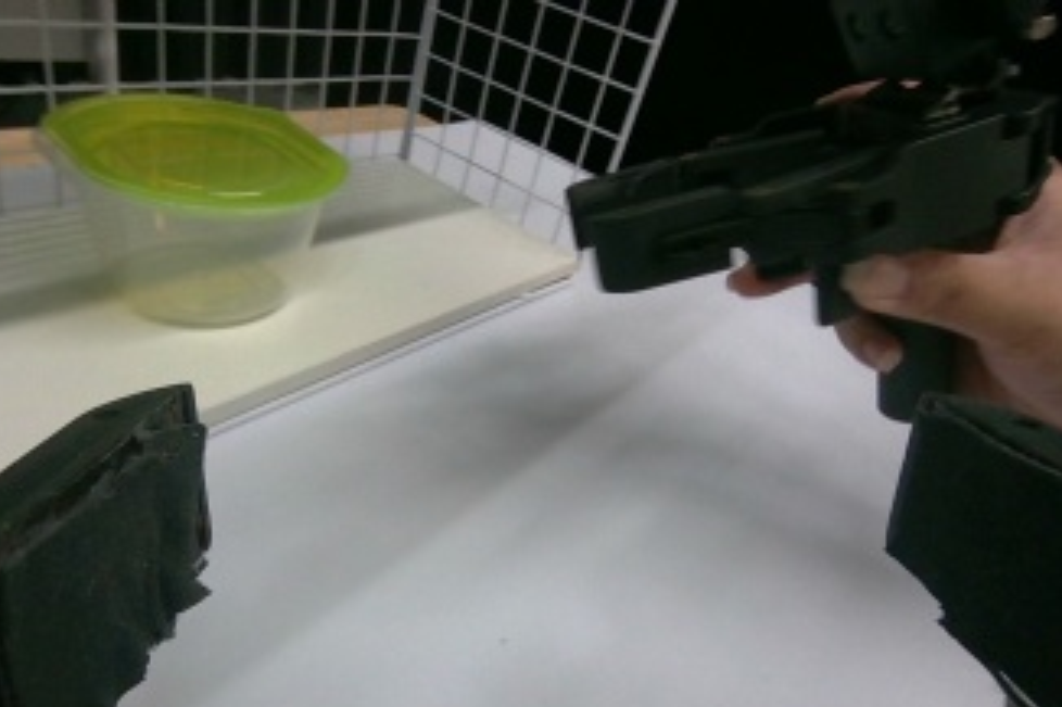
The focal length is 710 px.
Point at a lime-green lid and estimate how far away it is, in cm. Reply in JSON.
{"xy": [197, 193], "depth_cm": 23.8}
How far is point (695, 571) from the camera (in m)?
0.27
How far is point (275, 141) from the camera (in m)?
0.30
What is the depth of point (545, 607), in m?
0.24
